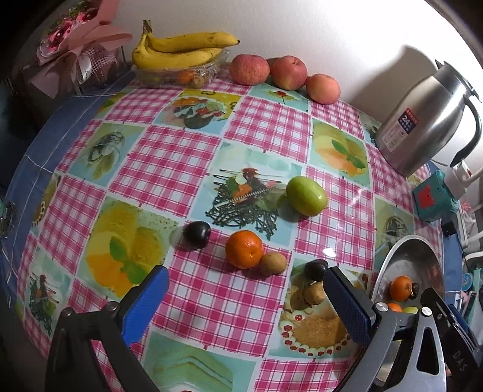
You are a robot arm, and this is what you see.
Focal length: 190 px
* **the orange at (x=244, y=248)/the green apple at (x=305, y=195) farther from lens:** The green apple.
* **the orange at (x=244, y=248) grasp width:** 0.034 m.
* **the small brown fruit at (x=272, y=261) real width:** 0.026 m.
